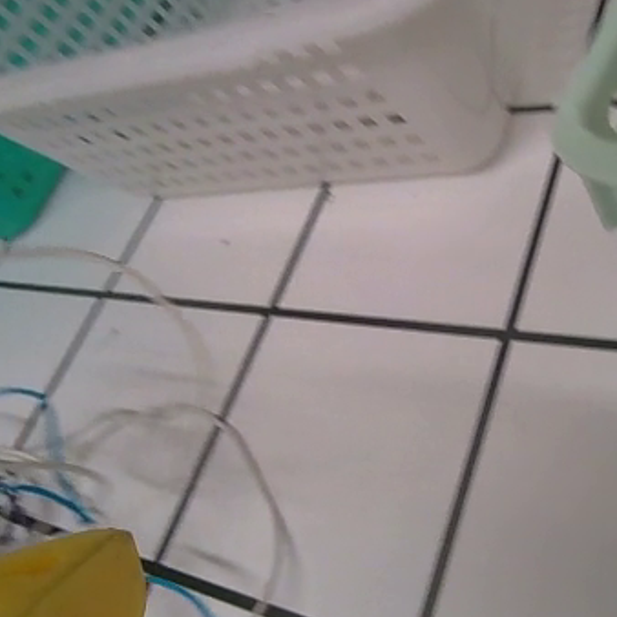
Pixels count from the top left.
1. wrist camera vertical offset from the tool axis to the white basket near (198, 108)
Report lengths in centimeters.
2.0 cm up
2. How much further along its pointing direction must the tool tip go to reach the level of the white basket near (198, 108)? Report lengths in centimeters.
About 18.1 cm
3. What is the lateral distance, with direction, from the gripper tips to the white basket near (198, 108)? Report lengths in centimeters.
7.7 cm left
